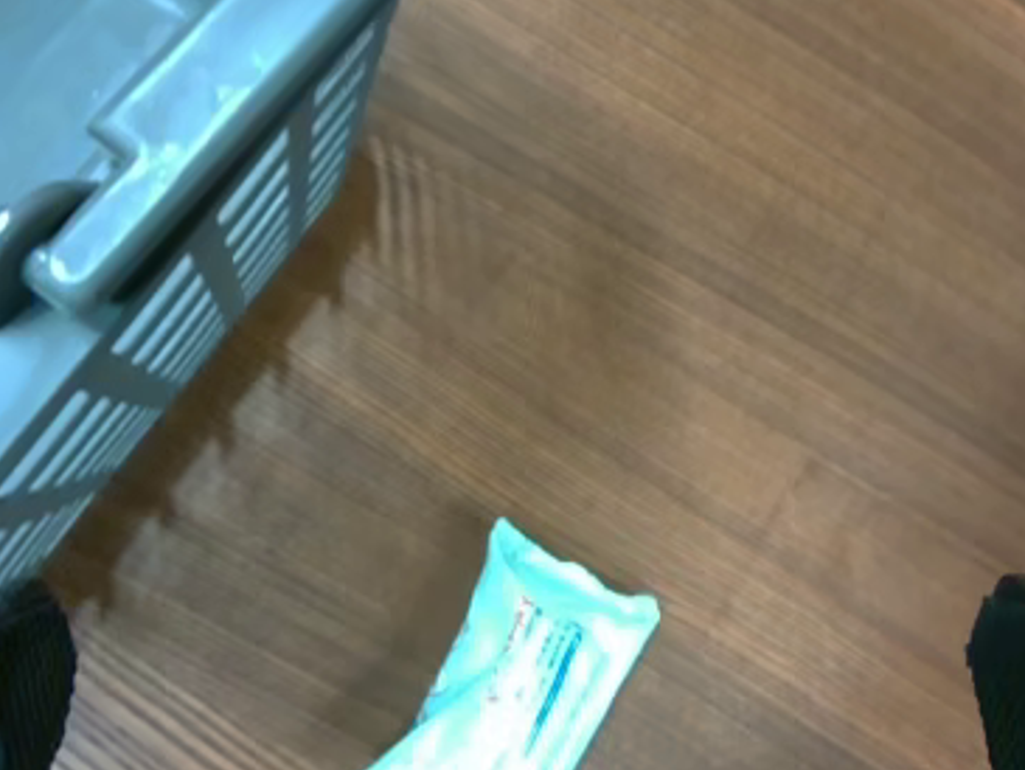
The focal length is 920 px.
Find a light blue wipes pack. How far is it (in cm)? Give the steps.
Pixel: (546, 650)
Endpoints: (442, 670), (583, 752)
Apparent span = sqrt((583 - 442)^2 + (752 - 670)^2) = 163 px
Physical span ≈ 6.3 cm
Distance = focal length * physical span / apparent span = 920 * 6.3 / 163 = 35.6 cm
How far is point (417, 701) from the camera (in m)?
0.367
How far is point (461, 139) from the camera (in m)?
0.420
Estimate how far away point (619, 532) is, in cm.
39.6
